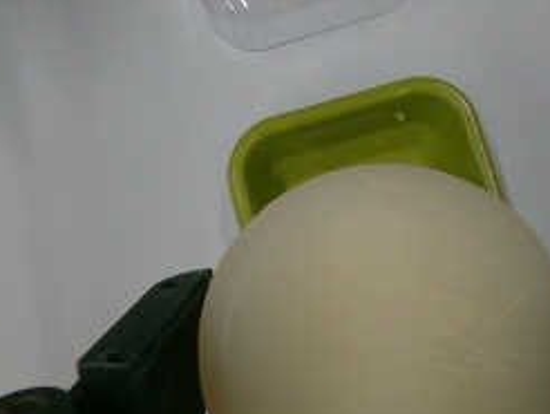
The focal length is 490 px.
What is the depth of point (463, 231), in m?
0.076
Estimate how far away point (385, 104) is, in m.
0.179
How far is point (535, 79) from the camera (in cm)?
21.5
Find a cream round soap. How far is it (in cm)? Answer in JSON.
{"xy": [392, 345], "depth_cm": 7.3}
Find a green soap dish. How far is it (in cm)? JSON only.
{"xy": [408, 121], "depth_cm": 19.2}
